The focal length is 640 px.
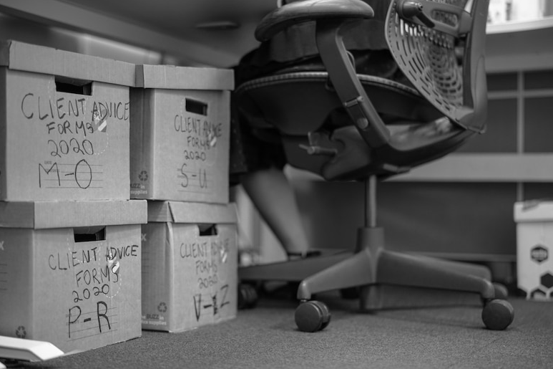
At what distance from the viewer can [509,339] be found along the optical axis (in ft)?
4.22

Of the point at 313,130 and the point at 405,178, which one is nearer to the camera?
the point at 313,130

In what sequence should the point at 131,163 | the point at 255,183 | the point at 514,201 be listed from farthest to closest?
the point at 514,201, the point at 255,183, the point at 131,163

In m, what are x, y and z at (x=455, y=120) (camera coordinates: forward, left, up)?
(1.40, -0.39, 0.14)

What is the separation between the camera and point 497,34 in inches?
75.7

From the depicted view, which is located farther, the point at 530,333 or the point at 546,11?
the point at 546,11

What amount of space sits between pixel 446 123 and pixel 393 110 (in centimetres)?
13

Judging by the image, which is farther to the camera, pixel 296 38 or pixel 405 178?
pixel 405 178

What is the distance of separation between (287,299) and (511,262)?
871 mm

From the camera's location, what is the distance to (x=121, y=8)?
5.61 ft

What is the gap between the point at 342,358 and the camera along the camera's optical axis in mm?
1108

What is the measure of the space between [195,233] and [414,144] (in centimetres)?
53

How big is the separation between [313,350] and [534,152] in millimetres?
1419

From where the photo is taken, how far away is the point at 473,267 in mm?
1727

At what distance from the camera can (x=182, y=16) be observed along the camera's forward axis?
1.78 meters

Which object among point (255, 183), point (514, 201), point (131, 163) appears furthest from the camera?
point (514, 201)

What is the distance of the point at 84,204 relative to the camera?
117cm

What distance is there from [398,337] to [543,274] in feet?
2.66

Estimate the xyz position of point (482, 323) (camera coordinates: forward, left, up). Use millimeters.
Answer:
(1479, -479, -323)

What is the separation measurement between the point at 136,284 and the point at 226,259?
0.94 feet

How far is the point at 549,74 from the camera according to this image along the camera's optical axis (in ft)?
7.27

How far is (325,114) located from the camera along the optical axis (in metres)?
1.49

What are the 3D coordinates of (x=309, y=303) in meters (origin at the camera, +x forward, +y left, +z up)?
(1.37, -0.07, -0.26)
